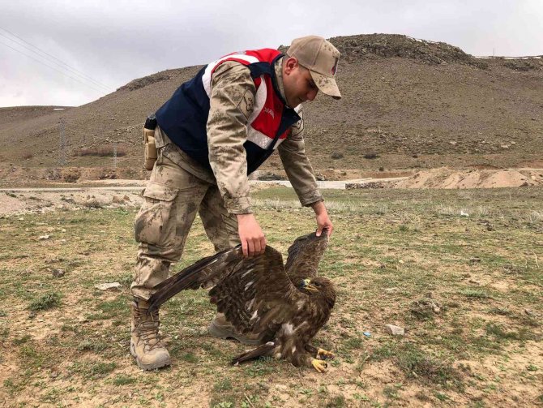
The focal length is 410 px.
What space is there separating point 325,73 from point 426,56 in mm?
82119

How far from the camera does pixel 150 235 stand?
114 inches

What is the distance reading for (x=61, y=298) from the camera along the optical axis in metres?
4.22

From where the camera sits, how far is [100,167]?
4250cm

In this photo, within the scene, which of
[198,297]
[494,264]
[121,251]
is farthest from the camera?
[121,251]

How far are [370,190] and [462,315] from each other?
19750mm

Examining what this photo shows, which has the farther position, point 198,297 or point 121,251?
point 121,251

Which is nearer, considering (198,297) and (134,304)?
(134,304)

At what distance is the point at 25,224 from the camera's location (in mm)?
8773

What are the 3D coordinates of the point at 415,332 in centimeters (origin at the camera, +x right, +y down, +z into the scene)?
(125, 111, 354)

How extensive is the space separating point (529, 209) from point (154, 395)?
1164 centimetres

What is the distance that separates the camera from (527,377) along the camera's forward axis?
2.81 m

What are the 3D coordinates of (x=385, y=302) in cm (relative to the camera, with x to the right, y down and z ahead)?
(117, 101, 421)

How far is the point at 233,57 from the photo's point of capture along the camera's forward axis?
275cm

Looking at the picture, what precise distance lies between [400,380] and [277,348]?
0.87 metres

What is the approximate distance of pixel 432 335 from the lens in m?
3.47

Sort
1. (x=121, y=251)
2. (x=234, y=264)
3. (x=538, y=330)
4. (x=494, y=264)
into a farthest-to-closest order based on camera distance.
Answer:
(x=121, y=251) → (x=494, y=264) → (x=538, y=330) → (x=234, y=264)

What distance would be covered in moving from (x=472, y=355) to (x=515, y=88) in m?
77.3

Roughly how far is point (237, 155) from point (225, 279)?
0.84 metres

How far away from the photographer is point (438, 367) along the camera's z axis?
2.91m

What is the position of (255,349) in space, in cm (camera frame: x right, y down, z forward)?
(-11, 105, 296)

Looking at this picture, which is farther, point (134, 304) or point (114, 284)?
point (114, 284)

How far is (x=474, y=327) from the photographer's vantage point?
3625 millimetres
